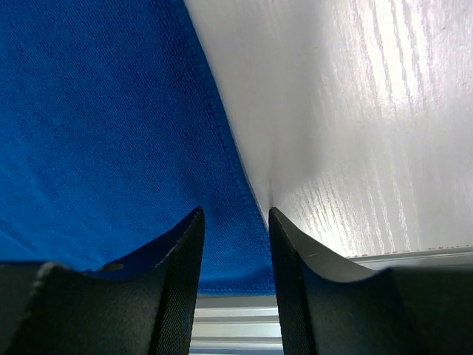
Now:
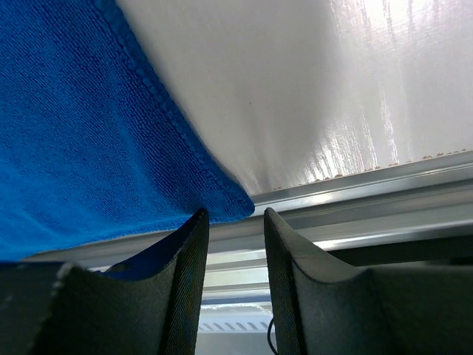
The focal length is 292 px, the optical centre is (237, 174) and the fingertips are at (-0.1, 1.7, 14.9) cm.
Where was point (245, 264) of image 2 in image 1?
[258, 319]
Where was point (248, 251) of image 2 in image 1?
[262, 308]
